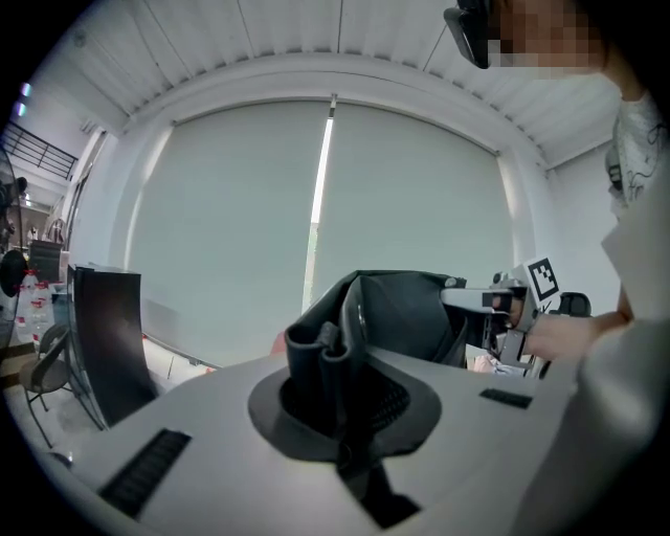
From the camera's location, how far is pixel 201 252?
32.89 inches

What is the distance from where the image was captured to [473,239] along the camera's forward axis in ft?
3.10

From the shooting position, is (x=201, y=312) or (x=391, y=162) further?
(x=391, y=162)

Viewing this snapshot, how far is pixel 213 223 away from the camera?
0.85 m

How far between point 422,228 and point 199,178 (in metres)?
1.61

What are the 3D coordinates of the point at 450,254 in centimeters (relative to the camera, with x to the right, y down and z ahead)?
(75.8, -8.3, 92.3)

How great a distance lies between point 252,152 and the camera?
885mm

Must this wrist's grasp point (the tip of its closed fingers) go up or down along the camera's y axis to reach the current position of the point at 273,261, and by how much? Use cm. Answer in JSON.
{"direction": "up", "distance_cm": 8.9}

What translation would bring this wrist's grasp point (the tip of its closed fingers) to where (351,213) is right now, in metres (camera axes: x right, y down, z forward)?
(0.075, -0.374, 0.791)

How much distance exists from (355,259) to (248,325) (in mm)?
740

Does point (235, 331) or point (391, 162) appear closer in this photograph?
point (235, 331)

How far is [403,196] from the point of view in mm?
925

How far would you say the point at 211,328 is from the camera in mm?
816

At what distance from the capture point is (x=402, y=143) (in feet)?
3.12

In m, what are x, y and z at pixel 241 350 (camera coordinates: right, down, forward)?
(-0.590, 0.511, 0.822)

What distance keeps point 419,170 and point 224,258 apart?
1420 millimetres

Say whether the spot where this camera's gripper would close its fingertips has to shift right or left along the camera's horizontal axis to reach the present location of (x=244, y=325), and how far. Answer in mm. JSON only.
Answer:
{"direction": "left", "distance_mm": 559}

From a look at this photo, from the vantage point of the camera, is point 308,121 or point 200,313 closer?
point 200,313

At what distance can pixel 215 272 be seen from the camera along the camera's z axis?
836mm

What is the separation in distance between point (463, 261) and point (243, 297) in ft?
4.74

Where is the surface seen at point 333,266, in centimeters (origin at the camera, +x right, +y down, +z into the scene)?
(-2.1, -0.5, 88.0)

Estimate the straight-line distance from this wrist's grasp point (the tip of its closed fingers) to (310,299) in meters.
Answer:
0.78

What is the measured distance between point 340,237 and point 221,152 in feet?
3.70

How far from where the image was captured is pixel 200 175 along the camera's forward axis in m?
0.85

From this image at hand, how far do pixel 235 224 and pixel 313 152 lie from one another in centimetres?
68.9
